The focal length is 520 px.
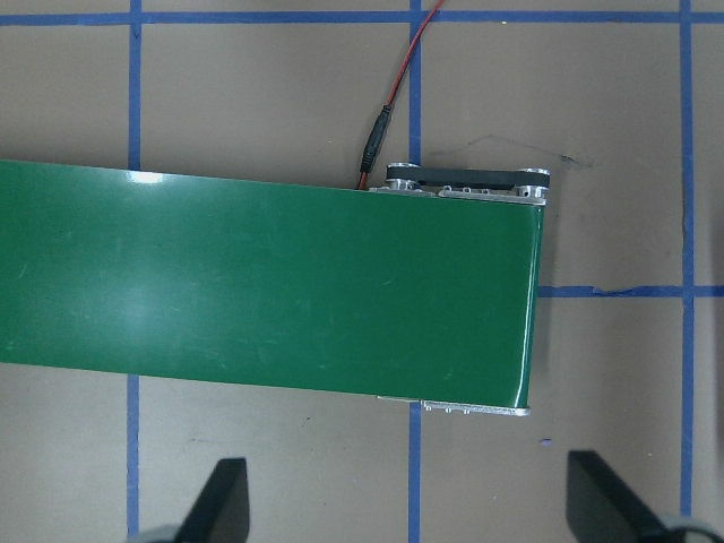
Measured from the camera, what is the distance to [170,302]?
1.274 feet

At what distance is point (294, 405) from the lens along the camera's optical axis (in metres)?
0.451

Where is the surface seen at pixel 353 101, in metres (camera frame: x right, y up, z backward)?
(-0.013, 0.144, -0.450)

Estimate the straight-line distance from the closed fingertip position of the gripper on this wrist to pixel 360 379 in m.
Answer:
0.228

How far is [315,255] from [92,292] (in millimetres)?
169

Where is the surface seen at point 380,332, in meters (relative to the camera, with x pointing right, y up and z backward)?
(0.009, -0.047, -0.386)

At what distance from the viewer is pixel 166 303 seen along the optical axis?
0.388 metres

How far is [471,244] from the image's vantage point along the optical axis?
15.13 inches

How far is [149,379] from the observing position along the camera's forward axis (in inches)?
17.75

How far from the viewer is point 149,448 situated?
452 millimetres

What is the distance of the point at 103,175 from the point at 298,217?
0.484 feet

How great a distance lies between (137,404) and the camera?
0.451m

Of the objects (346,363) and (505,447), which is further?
(505,447)

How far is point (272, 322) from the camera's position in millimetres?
387

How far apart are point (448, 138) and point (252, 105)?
0.560ft

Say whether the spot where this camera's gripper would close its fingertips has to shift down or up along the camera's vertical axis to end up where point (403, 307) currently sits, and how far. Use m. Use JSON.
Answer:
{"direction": "up", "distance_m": 0.031}

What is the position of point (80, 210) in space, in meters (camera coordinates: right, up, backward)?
(-0.214, 0.043, -0.387)

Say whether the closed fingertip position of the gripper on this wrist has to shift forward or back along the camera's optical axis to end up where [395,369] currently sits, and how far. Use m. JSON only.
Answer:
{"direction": "forward", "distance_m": 0.226}

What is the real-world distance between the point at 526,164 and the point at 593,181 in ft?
0.196

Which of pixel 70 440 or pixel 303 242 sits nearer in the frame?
pixel 303 242

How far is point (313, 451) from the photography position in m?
0.452

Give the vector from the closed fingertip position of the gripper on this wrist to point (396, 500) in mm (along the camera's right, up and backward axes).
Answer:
(13, -141, -293)

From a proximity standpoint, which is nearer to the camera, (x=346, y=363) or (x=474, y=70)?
(x=346, y=363)

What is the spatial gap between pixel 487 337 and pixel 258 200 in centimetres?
19.6

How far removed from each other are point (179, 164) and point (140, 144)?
0.037 meters
